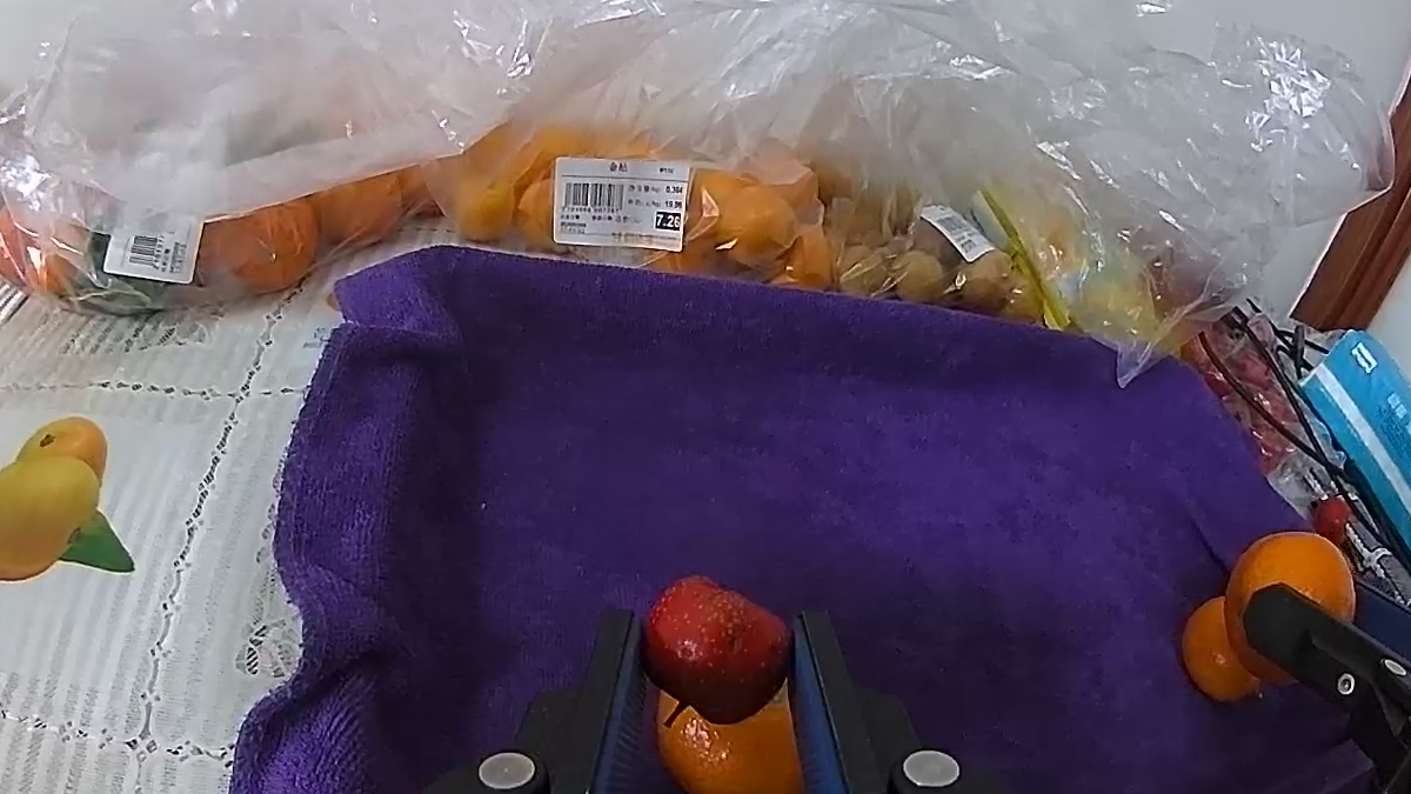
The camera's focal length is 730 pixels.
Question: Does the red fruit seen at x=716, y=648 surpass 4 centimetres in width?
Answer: Nope

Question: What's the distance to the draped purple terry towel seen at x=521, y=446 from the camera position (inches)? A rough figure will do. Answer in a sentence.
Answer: Along the camera's viewing axis, the draped purple terry towel seen at x=521, y=446 is 8 inches out.

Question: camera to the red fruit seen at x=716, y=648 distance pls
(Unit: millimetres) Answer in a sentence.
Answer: The camera is separated from the red fruit seen at x=716, y=648 by 109 millimetres.

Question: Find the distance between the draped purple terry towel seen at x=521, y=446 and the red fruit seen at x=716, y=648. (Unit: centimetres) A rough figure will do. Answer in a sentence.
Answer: From the draped purple terry towel seen at x=521, y=446 to the red fruit seen at x=716, y=648 it is 12 centimetres.

